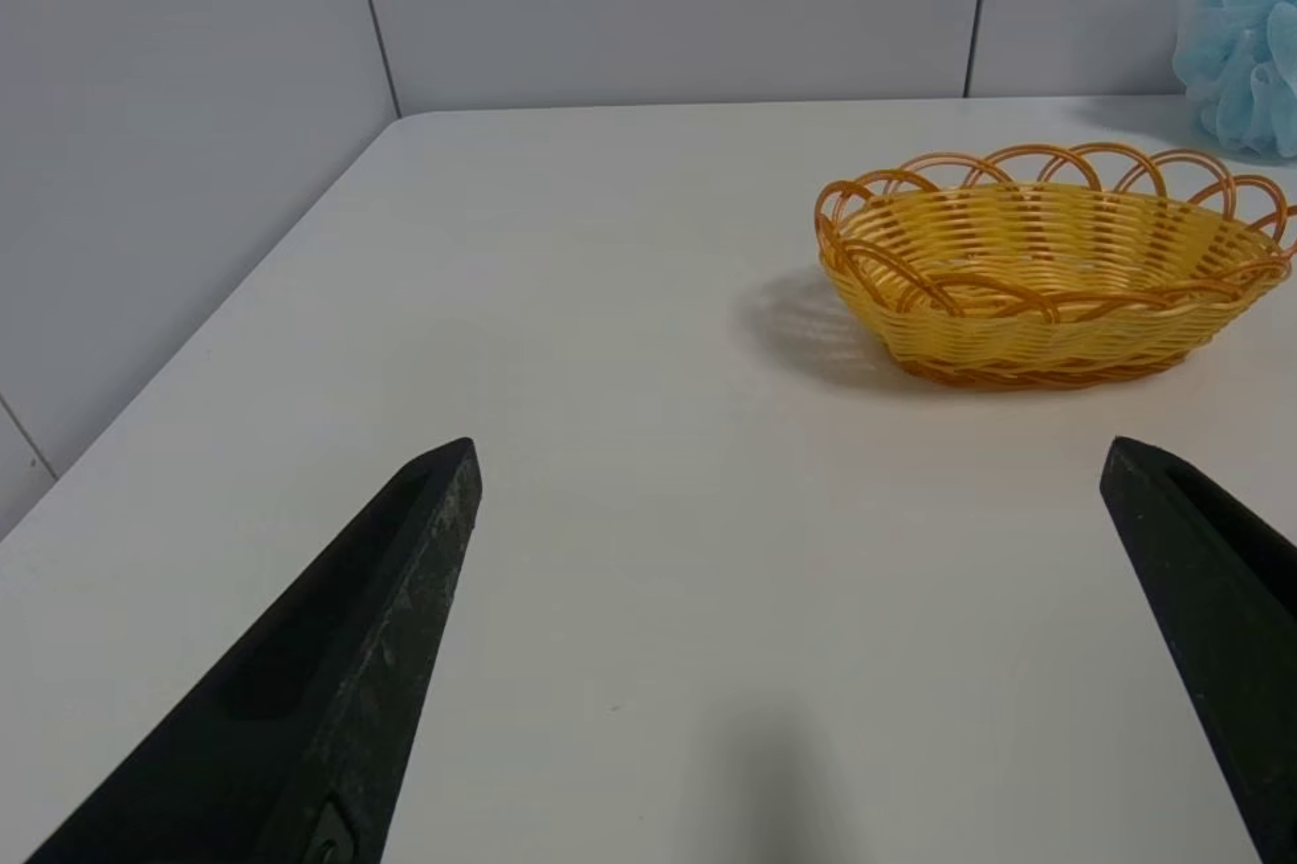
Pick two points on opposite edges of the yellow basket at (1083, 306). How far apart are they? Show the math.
Physical size ≈ 16.1 cm
Edge pixels: (825, 270), (1290, 260)
Size in the image = √((1290 − 825)² + (270 − 260)²) = 465 px
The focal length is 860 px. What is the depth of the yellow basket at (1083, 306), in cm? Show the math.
Depth = focal length × physical size ÷ size in the image = 860 × 16.1 ÷ 465 = 29.8 cm
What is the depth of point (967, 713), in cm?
22.1
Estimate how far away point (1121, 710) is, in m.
0.220
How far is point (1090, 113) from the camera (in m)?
0.560
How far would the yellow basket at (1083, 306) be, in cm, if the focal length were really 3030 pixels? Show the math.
Depth = focal length × physical size ÷ size in the image = 3030 × 16.1 ÷ 465 = 104.9 cm
